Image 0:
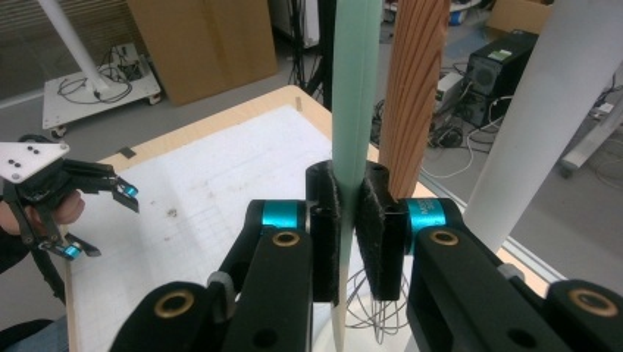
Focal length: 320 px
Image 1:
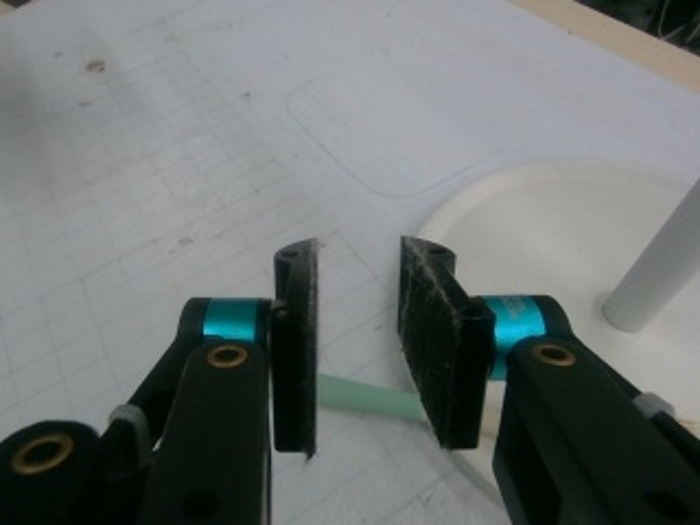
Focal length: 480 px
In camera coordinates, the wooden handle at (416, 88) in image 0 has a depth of 0.11 meters.
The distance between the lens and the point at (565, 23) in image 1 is 0.40 meters.
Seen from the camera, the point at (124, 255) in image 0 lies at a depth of 0.51 meters.
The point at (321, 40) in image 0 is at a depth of 1.50 meters.
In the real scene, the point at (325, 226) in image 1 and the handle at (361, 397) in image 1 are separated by 0.11 meters, point to point.
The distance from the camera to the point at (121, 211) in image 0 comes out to 0.58 meters.
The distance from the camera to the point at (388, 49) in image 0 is 2.37 meters.
